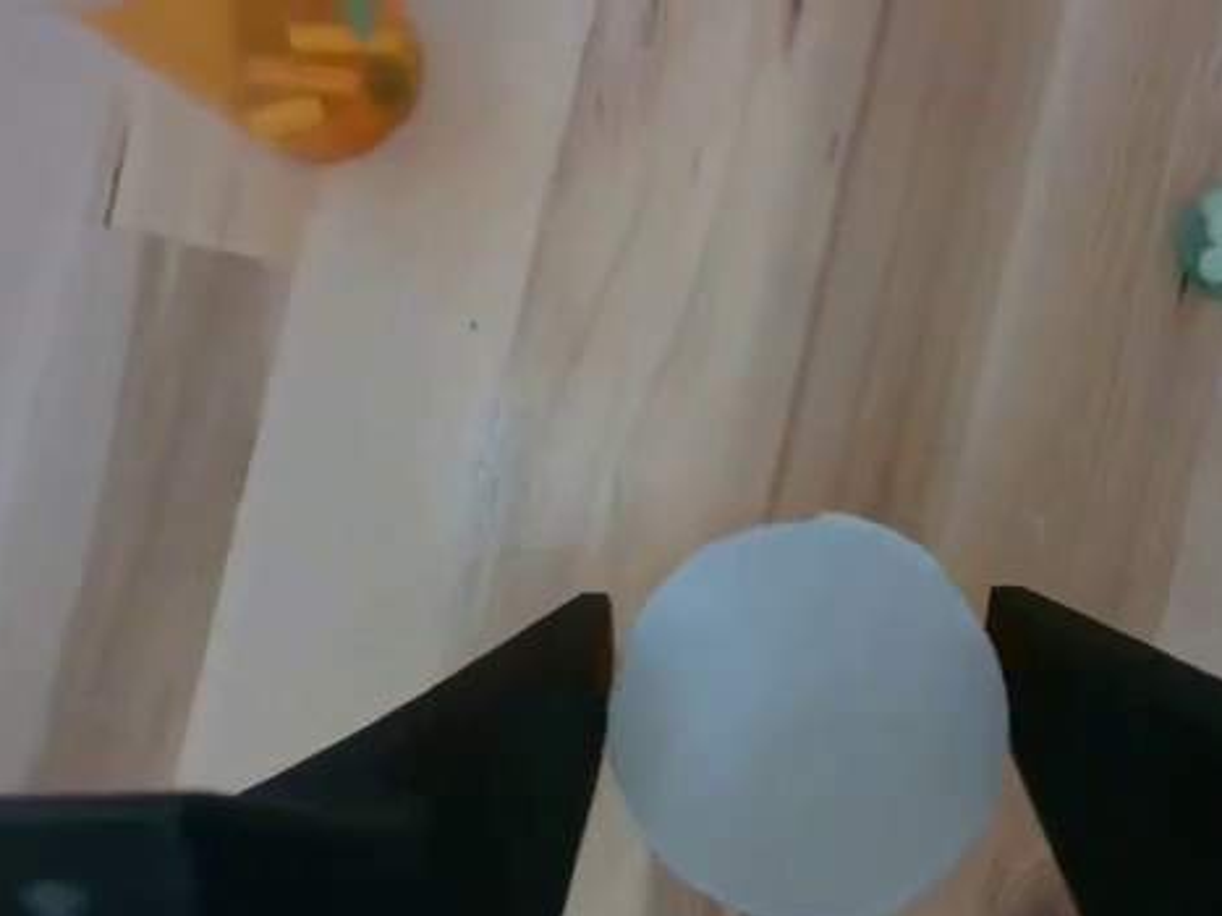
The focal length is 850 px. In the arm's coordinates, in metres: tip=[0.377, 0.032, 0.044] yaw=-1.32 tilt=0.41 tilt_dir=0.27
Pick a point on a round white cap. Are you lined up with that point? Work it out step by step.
Round white cap: at (809, 741)
Going straight down, the gripper lands at: (795, 627)
Error right in the image ~ 0.000 m
Error up in the image ~ -0.011 m
Image right, in the arm's axes = (cos(yaw), sin(yaw)) = (cos(-1.32), sin(-1.32)) = (0.248, -0.969)
Image up, in the arm's axes = (-sin(yaw), cos(yaw)) = (0.969, 0.248)
Move = error right * image right + error up * image up = 0.000 * (0.248, -0.969) + (-0.011) * (0.969, 0.248) = (-0.011, -0.003) m
Goal = tip + move = (0.377, 0.032) + (-0.011, -0.003) = (0.366, 0.029) m
Distance to move = sqrt((-0.011)**2 + (-0.003)**2) = 0.011 m
Lined up (within 0.02 m)? 0.011 < 0.02, so yes
